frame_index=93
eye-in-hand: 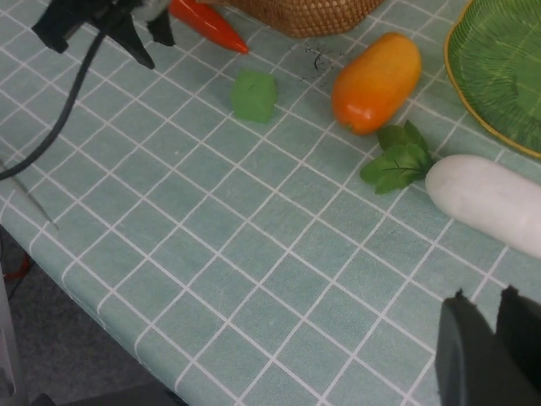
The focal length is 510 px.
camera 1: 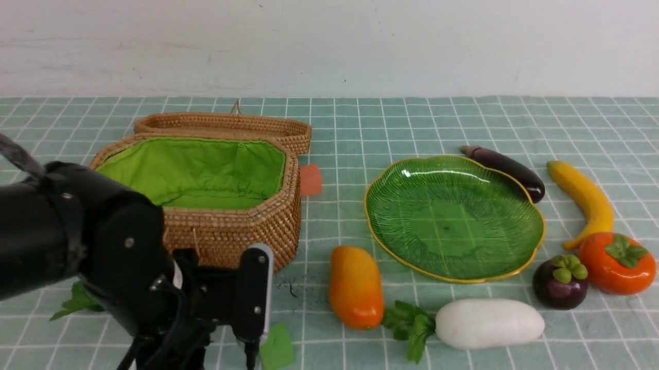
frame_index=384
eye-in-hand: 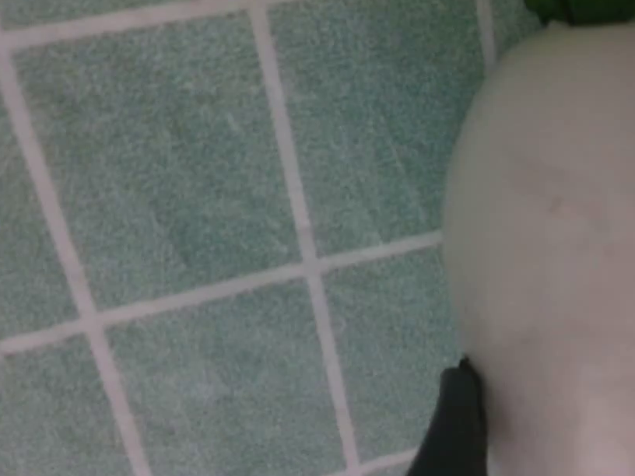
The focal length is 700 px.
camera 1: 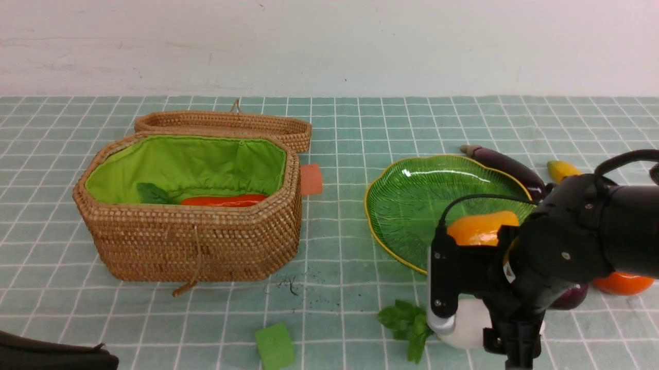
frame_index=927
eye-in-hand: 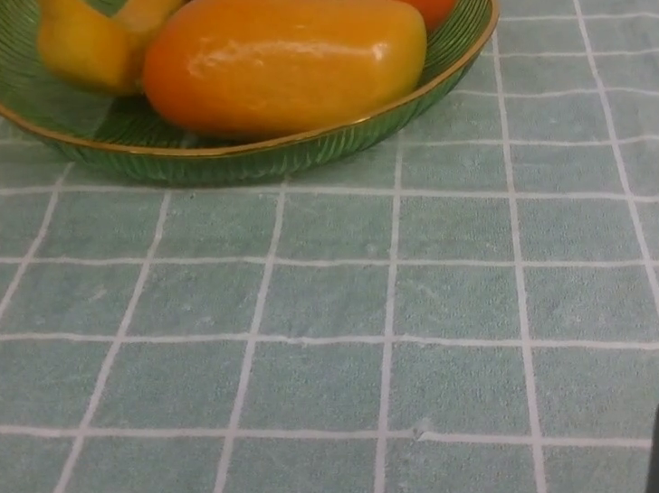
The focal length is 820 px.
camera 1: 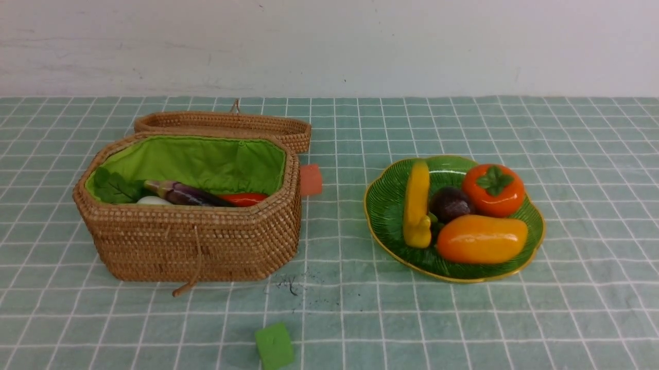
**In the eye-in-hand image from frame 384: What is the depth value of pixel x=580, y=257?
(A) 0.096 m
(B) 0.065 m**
(A) 0.096 m

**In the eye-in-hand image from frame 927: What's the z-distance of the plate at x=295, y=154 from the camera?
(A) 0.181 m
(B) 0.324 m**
(B) 0.324 m

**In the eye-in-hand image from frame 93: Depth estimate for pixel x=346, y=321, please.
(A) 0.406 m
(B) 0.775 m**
(A) 0.406 m

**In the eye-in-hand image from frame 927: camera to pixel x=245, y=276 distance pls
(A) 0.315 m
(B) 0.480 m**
(A) 0.315 m

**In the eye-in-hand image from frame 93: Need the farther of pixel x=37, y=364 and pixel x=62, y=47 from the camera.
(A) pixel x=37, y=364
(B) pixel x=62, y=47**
(A) pixel x=37, y=364

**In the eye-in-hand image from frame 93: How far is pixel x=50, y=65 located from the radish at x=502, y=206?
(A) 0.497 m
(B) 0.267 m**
(A) 0.497 m

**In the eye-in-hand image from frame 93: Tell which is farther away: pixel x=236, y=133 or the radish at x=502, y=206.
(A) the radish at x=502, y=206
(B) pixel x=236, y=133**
(B) pixel x=236, y=133

